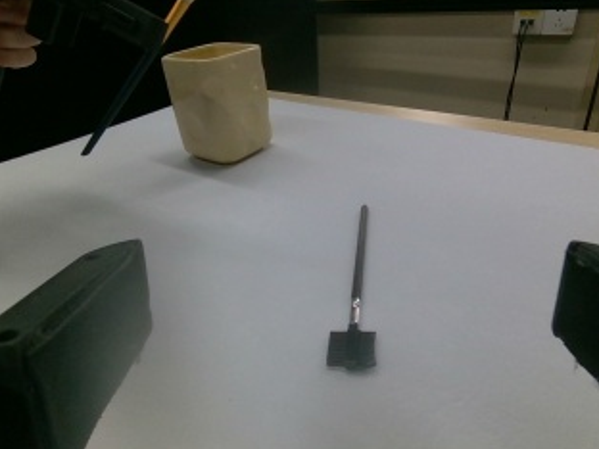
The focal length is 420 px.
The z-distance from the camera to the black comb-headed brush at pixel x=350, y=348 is 22 cm.
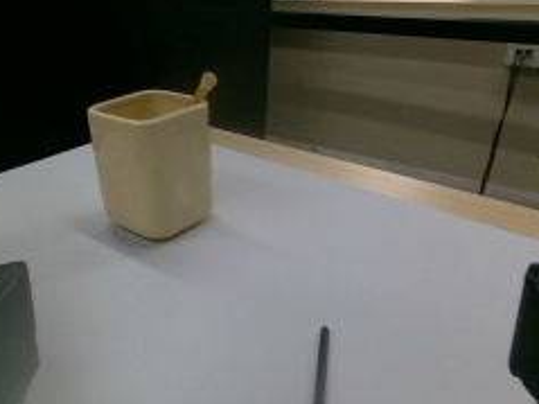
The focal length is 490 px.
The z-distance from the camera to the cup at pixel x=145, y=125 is 37 cm.
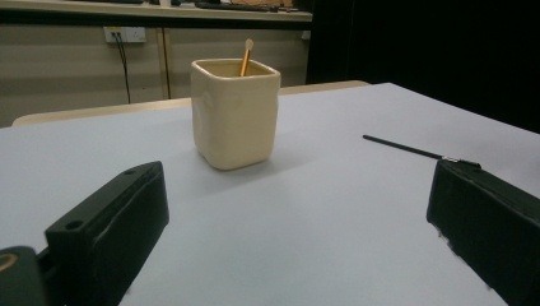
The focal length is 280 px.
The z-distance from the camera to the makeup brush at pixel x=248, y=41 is 34 cm.
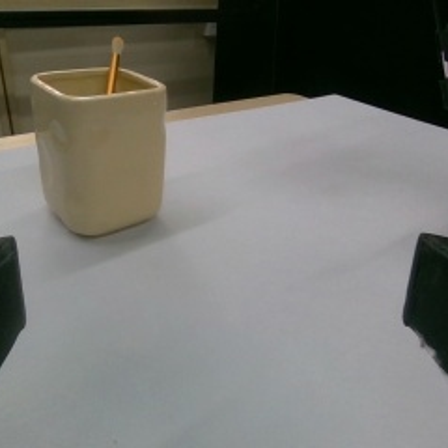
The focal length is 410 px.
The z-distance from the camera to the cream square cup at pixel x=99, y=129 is 27 cm.
